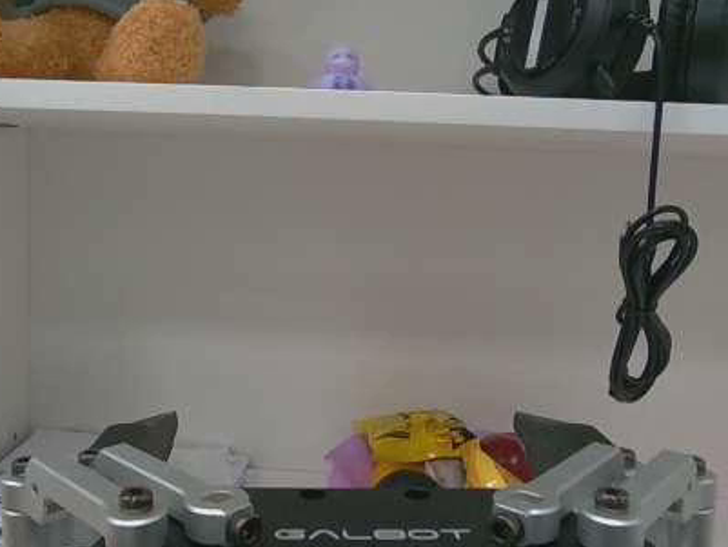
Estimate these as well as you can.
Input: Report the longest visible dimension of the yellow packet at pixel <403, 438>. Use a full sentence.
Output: Measured along its longest side, the yellow packet at pixel <403, 438> is about 85mm.
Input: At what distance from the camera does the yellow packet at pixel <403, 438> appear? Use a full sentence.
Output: In camera coordinates, the yellow packet at pixel <403, 438> has a depth of 596mm.
